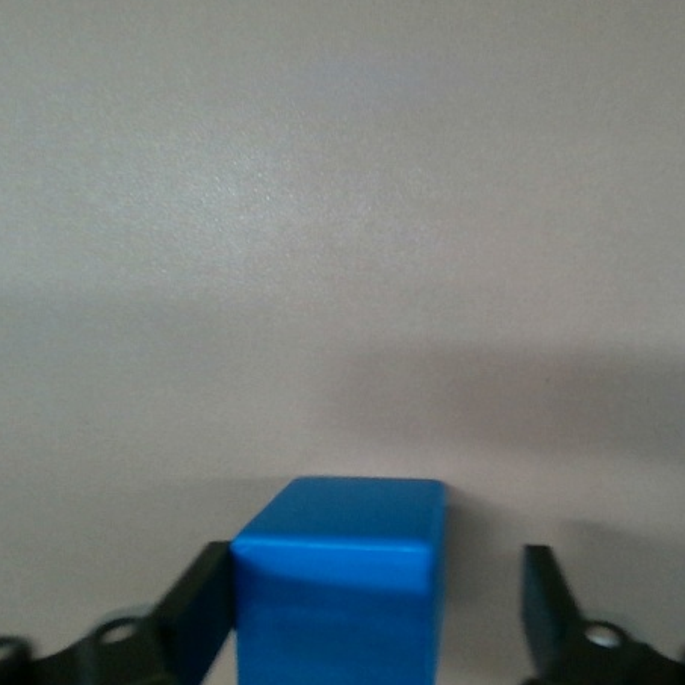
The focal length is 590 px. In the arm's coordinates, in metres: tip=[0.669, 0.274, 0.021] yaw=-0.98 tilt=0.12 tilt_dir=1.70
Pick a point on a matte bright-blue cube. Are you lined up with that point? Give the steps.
Matte bright-blue cube: at (339, 595)
Going straight down, the gripper lands at: (385, 567)
Gap right in the picture ~ -0.006 m
Gap up in the picture ~ 0.005 m, after correcting for the viewing angle (in raw pixels, the point is below the landing spot)
Picture right, in the arm's axes = (cos(yaw), sin(yaw)) = (cos(-0.98), sin(-0.98)) = (0.557, -0.830)
Picture up, in the arm's axes = (-sin(yaw), cos(yaw)) = (0.830, 0.557)
Move = gap right * picture right + gap up * picture up = -0.006 * (0.557, -0.830) + 0.005 * (0.830, 0.557) = (0.001, 0.008) m
New position = tip + move = (0.669, 0.274) + (0.001, 0.008) = (0.670, 0.282) m
Length of the move = sqrt(0.001**2 + 0.008**2) = 0.008 m
Lined up (within 0.02 m)? 0.008 < 0.02, so yes
